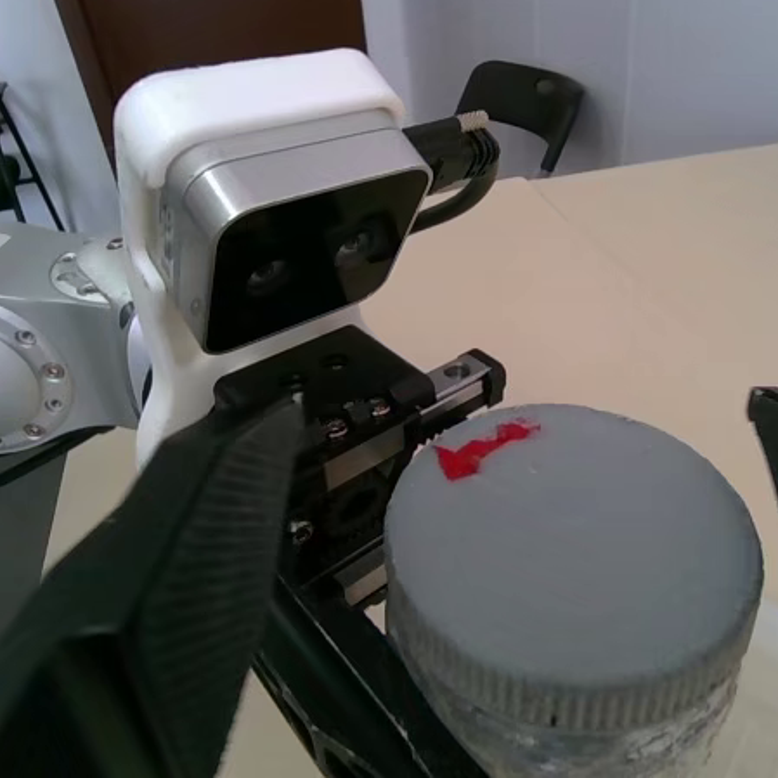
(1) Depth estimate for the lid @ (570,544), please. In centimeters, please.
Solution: 8.0 centimeters
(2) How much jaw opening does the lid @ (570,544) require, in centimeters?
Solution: 4.3 centimeters
